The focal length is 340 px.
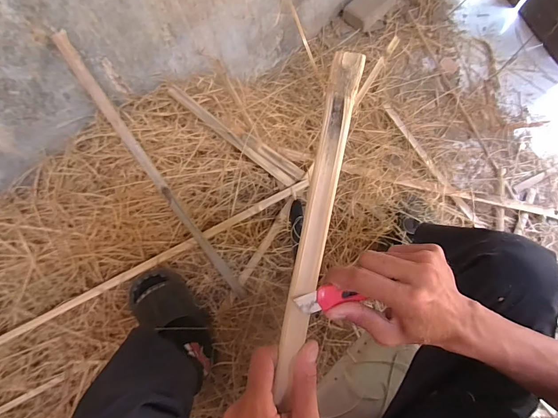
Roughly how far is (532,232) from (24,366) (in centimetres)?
133.1

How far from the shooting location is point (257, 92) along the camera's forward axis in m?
1.058

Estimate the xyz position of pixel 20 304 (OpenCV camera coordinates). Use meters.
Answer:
(-0.575, 0.215, 0.836)

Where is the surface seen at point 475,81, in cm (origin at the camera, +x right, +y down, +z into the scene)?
(70.8, -45.8, 112.4)

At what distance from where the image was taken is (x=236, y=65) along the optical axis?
42.27 inches

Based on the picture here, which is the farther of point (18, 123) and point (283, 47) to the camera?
point (283, 47)

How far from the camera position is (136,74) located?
862 mm

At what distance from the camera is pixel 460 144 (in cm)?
102.8

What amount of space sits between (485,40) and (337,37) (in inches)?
21.83

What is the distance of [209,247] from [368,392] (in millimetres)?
470

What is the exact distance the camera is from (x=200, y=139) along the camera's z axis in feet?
2.828

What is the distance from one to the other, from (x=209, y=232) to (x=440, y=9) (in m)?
1.236

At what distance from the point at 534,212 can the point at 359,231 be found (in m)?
0.544

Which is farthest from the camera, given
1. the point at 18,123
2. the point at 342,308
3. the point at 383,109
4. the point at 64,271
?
the point at 383,109

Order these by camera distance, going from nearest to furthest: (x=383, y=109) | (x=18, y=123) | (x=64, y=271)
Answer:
1. (x=18, y=123)
2. (x=64, y=271)
3. (x=383, y=109)

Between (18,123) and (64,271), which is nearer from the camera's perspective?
(18,123)

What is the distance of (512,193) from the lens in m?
0.949

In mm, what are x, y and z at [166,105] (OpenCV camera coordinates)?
(-281, -263, 891)

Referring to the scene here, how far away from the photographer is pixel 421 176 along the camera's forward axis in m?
0.987

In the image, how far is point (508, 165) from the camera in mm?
977

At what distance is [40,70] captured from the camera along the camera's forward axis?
0.711 meters

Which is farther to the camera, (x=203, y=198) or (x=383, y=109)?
(x=383, y=109)

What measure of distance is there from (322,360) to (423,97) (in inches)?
35.08
